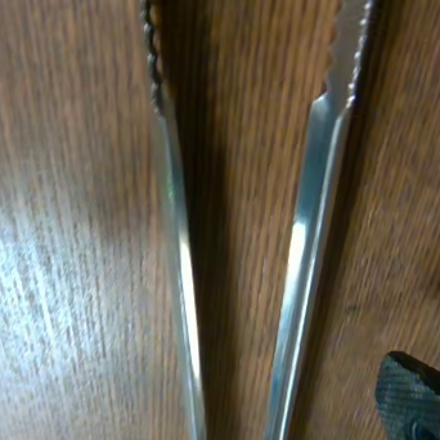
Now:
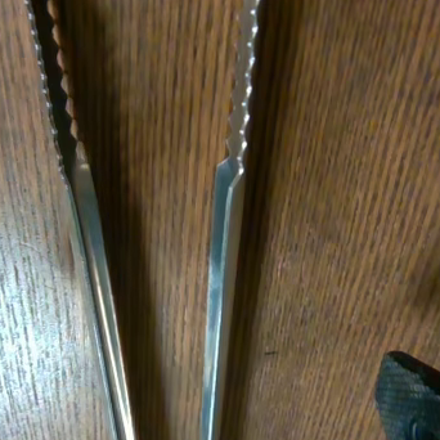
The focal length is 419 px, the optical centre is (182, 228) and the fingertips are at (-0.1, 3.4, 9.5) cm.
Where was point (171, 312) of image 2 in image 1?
[249, 263]
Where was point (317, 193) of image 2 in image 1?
[420, 132]
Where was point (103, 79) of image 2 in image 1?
[194, 7]
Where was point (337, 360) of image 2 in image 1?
[424, 317]
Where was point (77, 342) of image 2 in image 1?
[149, 294]
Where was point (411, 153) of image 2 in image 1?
out of view
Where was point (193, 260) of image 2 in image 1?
[277, 207]
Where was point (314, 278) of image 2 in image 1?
[407, 228]
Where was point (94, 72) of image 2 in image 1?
[185, 0]
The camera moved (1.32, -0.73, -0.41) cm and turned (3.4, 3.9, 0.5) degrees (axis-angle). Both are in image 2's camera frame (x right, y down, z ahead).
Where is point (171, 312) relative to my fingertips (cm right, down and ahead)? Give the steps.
Same point in image 1: (249, 263)
Lens distortion: small
Without the rotation = (249, 263) rotated by (-3.4, -3.9, -0.5) degrees = (221, 287)
Shift in x = 221 − 171 = 50 px
Pixels from centre = 221 − 182 = 39 px
Depth = (focal length × move right − pixels from centre × move ahead) / shift = (419 × 1.32 − 39 × (-0.41)) / 50 = (553.08 − (-15.99)) / 50 = 569.07 / 50 = 11.4 cm
Right of the camera = (x − centre x) × depth / focal length = (171 − 182) × 11.4 / 419 = -0.3 cm
Down from the camera = (y − centre y) × depth / focal length = (312 − 228) × 11.4 / 419 = 2.3 cm
Offset = (right, down, depth) − fingertips = (-0.3, 2.3, 11.4) − (-0.1, 3.4, 9.5) = (-0.2, -1.1, 1.9) cm
Would the fingertips close on that exact spot? no
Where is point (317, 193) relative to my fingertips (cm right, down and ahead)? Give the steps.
Same point in image 1: (420, 132)
Lens distortion: small
Without the rotation = (420, 132) rotated by (-3.4, -3.9, -0.5) degrees = (380, 159)
Shift in x = 380 − 317 = 63 px
Pixels from centre = 380 − 182 = 198 px
Depth = (focal length × move right − pixels from centre × move ahead) / shift = (419 × 1.32 − 198 × (-0.41)) / 63 = (553.08 − (-81.18)) / 63 = 634.26 / 63 = 10.1 cm
Right of the camera = (x − centre x) × depth / focal length = (317 − 182) × 10.1 / 419 = 3.3 cm
Down from the camera = (y − centre y) × depth / focal length = (193 − 228) × 10.1 / 419 = -0.8 cm
Offset = (right, down, depth) − fingertips = (3.3, -0.8, 10.1) − (-0.1, 3.4, 9.5) = (3.4, -4.2, 0.6) cm
Would the fingertips close on that exact spot? no
